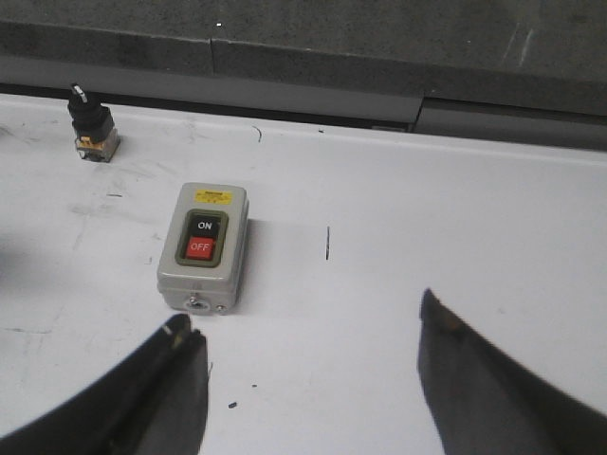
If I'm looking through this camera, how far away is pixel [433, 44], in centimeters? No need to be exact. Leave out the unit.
48

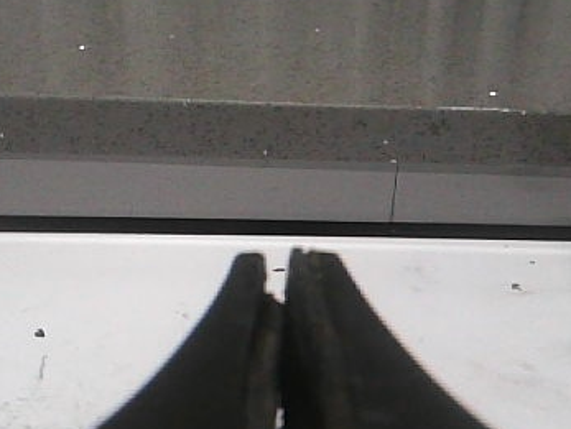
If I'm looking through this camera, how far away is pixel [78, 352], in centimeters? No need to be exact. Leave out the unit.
43

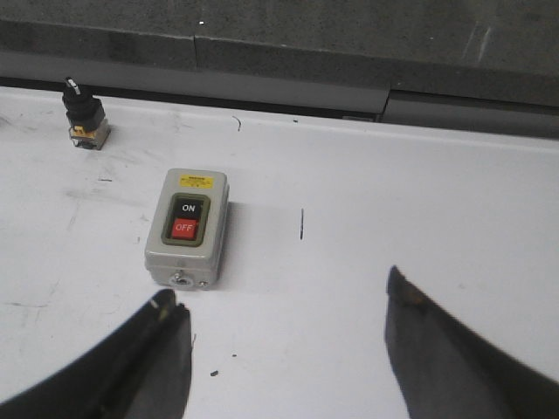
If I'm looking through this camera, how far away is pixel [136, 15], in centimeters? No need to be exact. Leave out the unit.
47

